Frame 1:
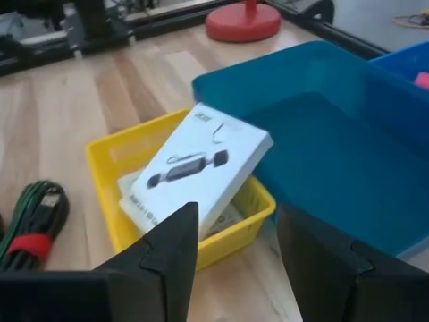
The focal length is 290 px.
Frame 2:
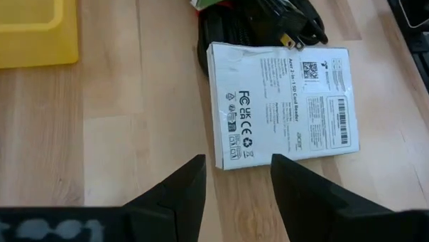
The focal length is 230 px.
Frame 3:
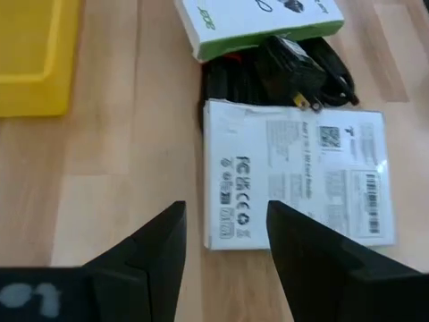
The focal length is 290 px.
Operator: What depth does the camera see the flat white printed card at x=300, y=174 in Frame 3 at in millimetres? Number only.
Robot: 173
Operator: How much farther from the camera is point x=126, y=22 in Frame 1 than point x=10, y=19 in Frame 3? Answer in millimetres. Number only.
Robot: 386
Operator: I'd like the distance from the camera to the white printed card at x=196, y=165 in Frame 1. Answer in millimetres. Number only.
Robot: 235
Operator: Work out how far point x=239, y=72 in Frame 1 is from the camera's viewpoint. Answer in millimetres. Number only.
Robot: 347
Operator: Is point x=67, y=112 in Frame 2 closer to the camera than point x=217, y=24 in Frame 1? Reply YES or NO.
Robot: YES
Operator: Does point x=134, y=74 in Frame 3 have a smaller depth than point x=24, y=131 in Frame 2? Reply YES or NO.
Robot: NO
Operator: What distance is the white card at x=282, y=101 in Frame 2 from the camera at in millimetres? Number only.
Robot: 165
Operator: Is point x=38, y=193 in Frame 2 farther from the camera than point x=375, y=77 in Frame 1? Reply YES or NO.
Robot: NO
